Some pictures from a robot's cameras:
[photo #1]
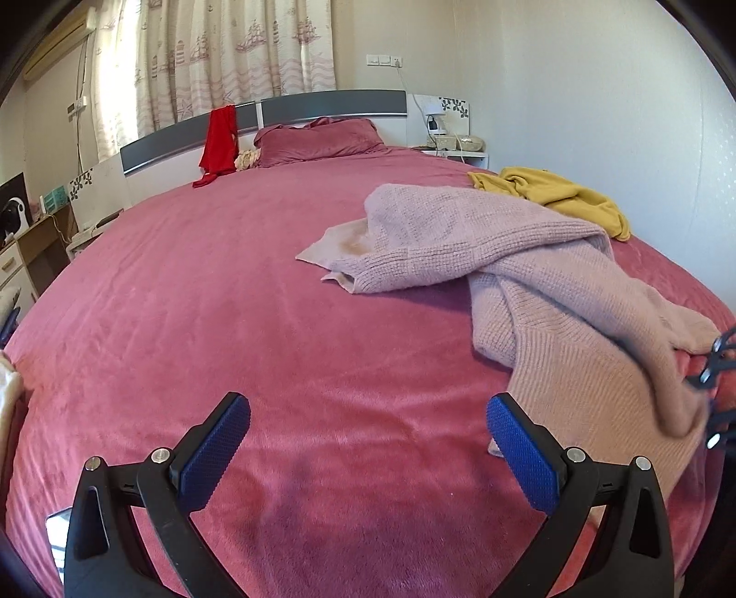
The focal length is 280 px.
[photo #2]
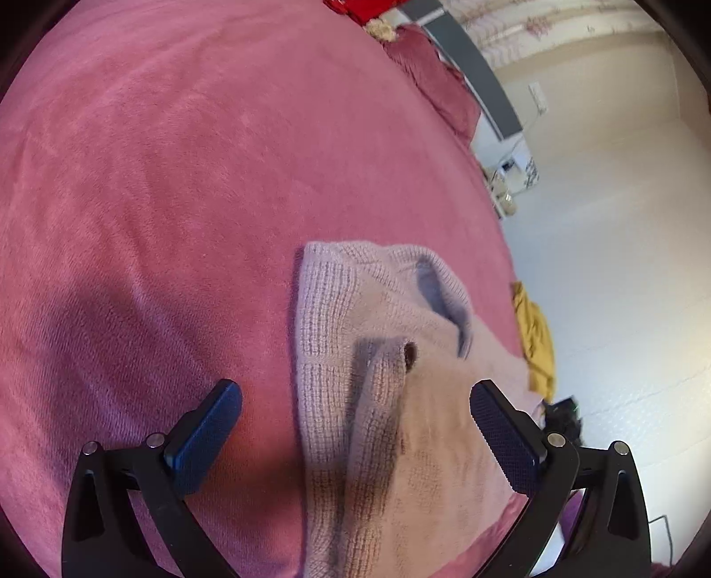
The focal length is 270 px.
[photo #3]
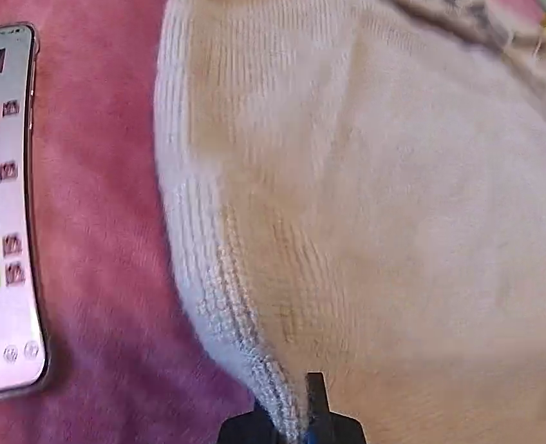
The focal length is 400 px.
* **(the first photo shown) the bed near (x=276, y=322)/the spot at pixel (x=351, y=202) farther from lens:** the spot at pixel (x=351, y=202)
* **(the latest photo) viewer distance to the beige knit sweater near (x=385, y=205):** 7.8 inches
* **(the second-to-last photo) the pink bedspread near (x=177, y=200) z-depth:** 3.9 inches
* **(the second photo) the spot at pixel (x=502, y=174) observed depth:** 60.8 inches
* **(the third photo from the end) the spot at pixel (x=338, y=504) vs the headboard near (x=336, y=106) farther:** the headboard near (x=336, y=106)
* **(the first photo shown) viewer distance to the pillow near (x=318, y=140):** 53.2 inches
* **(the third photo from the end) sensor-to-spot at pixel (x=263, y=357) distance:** 9.2 inches
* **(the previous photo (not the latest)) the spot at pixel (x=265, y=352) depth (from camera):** 4.6 inches
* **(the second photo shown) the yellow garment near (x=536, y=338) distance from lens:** 23.2 inches
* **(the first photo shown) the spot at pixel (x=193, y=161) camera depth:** 50.2 inches
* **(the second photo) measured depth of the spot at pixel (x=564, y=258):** 57.1 inches
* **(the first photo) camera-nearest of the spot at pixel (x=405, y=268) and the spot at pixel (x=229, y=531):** the spot at pixel (x=229, y=531)
